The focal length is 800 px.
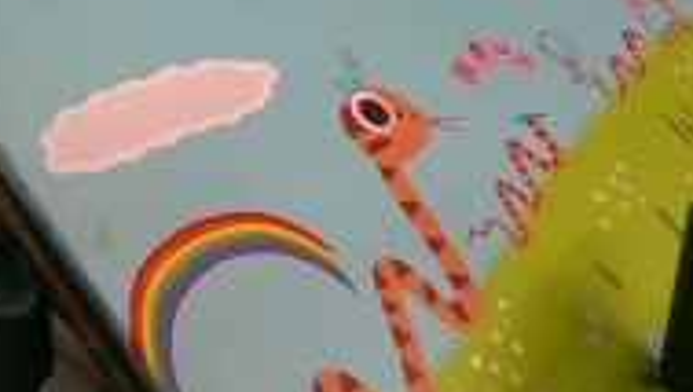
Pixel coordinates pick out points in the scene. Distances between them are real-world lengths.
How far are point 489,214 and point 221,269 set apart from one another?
37 mm

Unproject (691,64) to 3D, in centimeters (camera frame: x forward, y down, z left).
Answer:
(15.8, -2.5, -6.5)

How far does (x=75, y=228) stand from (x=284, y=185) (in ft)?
0.078

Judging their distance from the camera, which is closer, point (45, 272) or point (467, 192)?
point (45, 272)

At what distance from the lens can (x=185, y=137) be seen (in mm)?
85

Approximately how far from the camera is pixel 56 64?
82 mm

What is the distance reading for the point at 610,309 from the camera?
10.1 centimetres

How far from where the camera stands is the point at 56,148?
77mm

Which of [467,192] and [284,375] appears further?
[467,192]

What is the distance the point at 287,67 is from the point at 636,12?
0.090 metres

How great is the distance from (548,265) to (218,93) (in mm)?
45

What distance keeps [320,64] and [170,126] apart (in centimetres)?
2.3

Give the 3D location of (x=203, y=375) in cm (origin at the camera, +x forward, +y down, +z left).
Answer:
(7.3, 1.7, 1.3)

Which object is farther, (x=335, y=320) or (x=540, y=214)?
(x=540, y=214)

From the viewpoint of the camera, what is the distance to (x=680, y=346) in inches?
3.76

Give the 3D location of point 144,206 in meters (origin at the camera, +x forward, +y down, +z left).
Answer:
(0.079, 0.001, 0.020)

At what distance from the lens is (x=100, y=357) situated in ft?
0.252

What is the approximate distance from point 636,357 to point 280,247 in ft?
0.153

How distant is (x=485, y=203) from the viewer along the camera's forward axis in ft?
0.330

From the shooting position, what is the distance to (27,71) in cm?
8.0

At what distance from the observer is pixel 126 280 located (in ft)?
0.242
